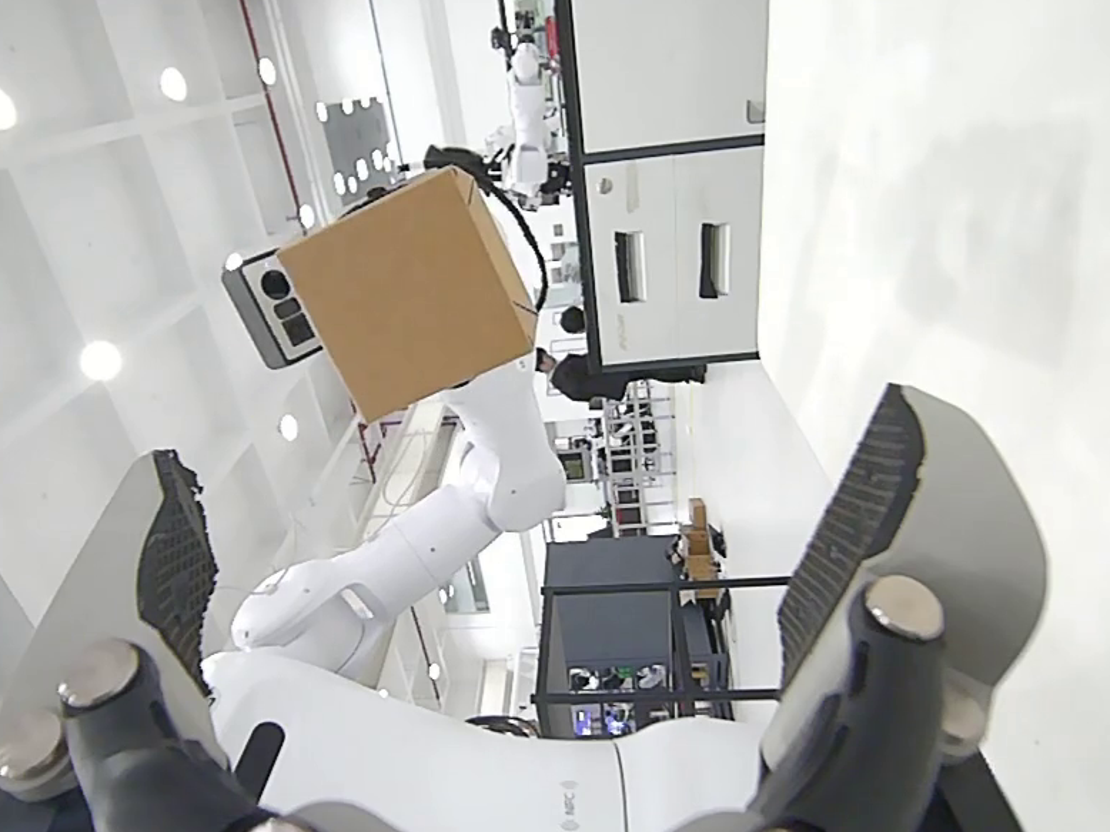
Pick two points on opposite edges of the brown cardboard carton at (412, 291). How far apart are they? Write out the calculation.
Physical span ≈ 8.0 cm
Endpoints: (369, 204), (459, 384)
Apparent span = sqrt((459 - 369)^2 + (384 - 204)^2) = 201 px
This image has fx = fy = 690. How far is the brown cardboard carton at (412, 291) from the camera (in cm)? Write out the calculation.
Distance = focal length * physical span / apparent span = 690 * 8.0 / 201 = 27.5 cm
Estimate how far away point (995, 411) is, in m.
0.339
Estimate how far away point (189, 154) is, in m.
5.429
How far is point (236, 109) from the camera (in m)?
5.947
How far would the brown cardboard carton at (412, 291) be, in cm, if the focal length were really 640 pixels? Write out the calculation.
Distance = focal length * physical span / apparent span = 640 * 8.0 / 201 = 25.5 cm
